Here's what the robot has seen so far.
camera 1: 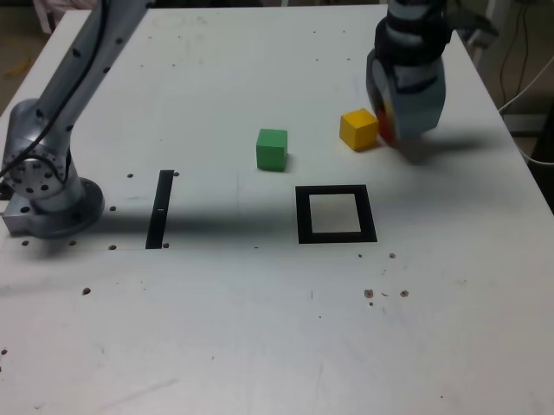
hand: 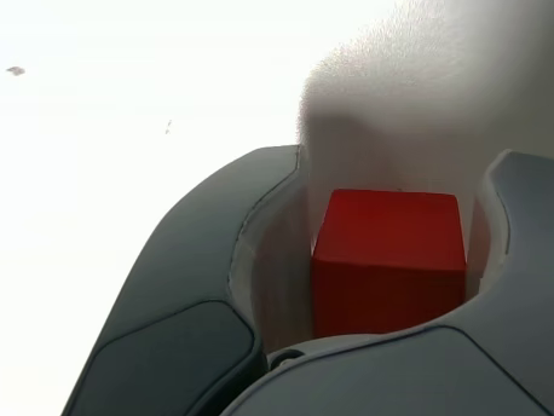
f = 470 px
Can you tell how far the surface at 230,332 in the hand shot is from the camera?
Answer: 0.071 m or so.
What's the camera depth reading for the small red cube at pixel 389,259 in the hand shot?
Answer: The camera is 0.120 m from the small red cube at pixel 389,259 in the hand shot.
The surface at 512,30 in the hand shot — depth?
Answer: Its depth is about 0.131 m.
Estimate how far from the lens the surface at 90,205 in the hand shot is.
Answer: About 0.200 m from the camera.
